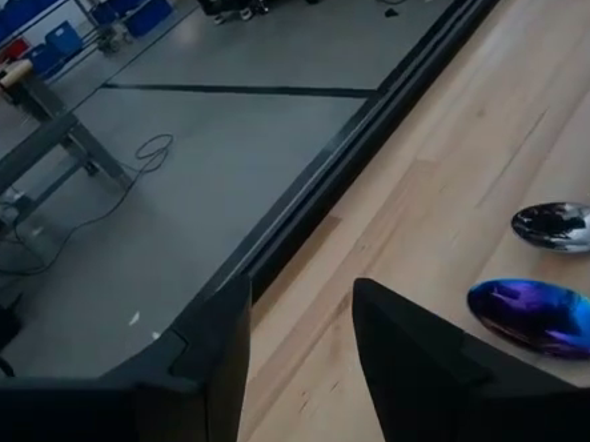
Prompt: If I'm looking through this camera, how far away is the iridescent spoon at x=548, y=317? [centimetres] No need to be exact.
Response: 21

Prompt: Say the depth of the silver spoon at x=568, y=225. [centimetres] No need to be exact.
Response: 26

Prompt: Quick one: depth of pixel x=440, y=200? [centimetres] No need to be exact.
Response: 32

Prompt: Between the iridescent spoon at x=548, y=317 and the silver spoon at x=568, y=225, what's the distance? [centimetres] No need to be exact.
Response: 8

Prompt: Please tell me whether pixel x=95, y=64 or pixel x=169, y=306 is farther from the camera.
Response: pixel x=95, y=64

